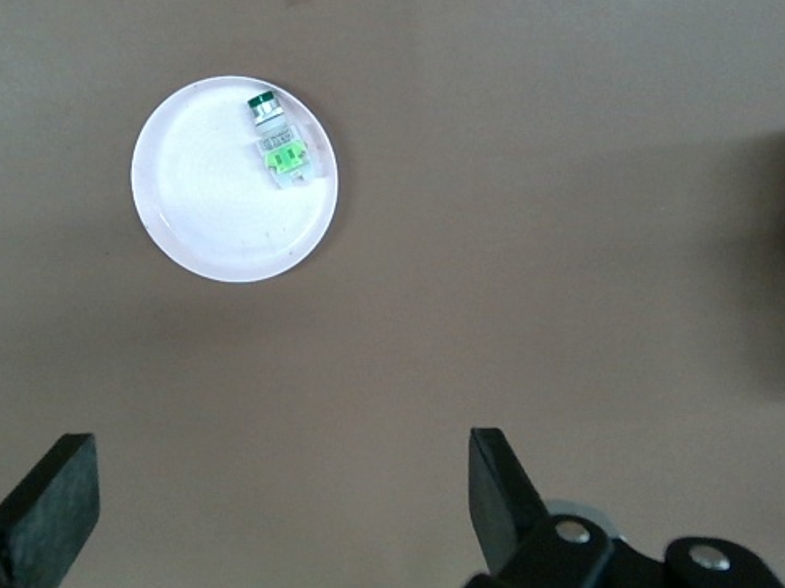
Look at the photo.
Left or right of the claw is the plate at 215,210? left
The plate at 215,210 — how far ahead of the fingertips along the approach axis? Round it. about 17 in
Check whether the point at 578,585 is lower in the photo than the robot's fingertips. yes
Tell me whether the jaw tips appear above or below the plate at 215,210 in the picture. below
